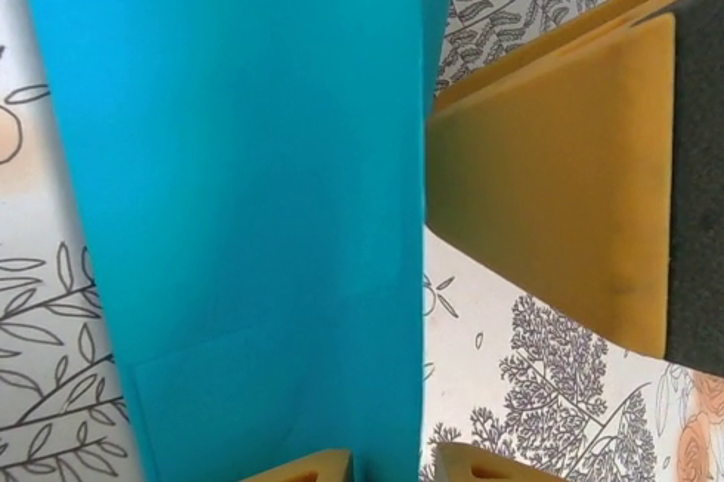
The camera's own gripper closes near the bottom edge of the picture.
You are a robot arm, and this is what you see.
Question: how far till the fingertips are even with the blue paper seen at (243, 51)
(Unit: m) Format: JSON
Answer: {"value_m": 0.022}

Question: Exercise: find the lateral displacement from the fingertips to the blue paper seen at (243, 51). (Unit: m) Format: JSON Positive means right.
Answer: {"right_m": -0.023}

